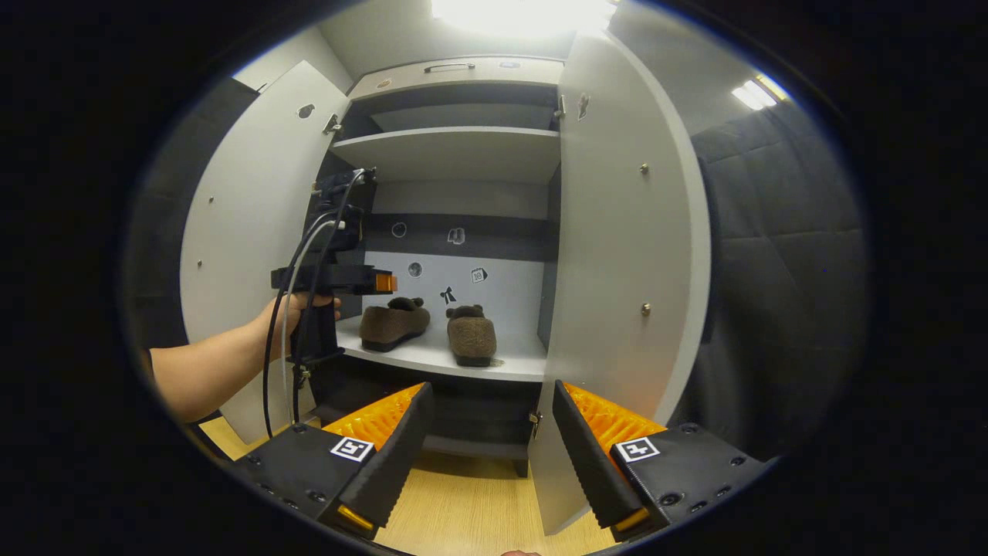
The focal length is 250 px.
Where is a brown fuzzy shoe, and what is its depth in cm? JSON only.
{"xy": [468, 327], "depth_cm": 37.4}
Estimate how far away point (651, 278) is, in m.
0.119
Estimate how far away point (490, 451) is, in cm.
34.6
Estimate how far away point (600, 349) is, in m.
0.172
